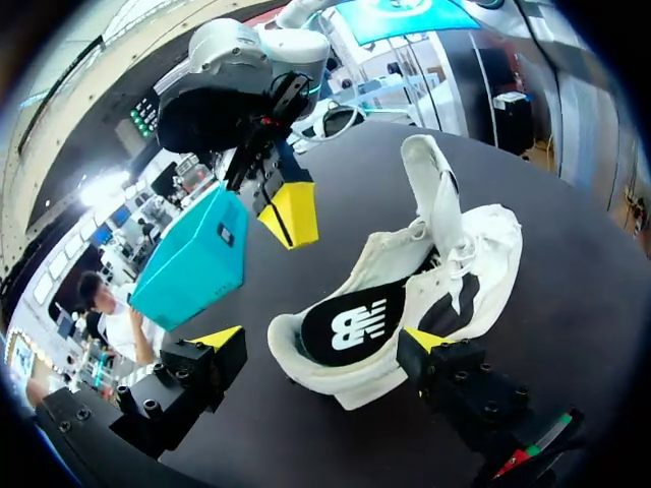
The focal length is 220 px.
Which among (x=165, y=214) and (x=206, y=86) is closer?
(x=206, y=86)

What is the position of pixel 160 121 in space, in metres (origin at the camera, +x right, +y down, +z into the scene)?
(-0.117, -0.092, 0.100)

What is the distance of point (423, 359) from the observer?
74 millimetres

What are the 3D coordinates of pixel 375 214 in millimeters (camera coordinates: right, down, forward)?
(93, -63, 372)

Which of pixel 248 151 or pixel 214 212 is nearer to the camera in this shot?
pixel 248 151

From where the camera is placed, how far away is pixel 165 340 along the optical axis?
0.421m

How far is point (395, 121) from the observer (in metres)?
3.053

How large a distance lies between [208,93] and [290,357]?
194 millimetres

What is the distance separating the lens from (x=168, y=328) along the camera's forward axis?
0.432m

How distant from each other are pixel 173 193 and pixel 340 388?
21.497 ft

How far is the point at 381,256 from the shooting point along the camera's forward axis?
17.4 cm

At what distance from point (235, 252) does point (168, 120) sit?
0.380 m

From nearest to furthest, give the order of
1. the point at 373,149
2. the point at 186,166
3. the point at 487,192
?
the point at 487,192 → the point at 373,149 → the point at 186,166

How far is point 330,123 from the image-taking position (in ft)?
4.555

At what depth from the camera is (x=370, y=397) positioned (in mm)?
170

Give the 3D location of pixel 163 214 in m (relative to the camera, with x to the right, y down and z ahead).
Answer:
(-4.505, -0.991, 4.784)

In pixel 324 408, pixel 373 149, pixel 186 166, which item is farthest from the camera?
pixel 186 166

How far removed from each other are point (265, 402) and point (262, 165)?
269mm

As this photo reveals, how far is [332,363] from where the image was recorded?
0.140m

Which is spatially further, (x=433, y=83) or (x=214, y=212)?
(x=433, y=83)

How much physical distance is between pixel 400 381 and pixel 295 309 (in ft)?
0.601

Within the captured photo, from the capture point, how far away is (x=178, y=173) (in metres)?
4.781

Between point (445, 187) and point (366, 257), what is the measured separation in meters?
0.094
